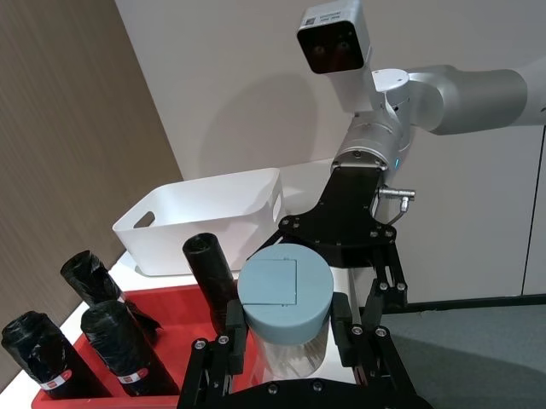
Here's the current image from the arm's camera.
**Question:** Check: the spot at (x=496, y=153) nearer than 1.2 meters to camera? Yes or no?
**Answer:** Yes.

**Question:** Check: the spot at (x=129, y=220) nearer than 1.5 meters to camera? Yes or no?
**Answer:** Yes.

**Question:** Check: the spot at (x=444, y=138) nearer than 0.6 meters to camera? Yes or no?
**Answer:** No.

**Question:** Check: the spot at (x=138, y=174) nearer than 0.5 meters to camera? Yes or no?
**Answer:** No.

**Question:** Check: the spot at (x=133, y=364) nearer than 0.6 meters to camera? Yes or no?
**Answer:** Yes.

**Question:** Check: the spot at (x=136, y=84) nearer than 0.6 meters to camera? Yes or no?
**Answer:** No.

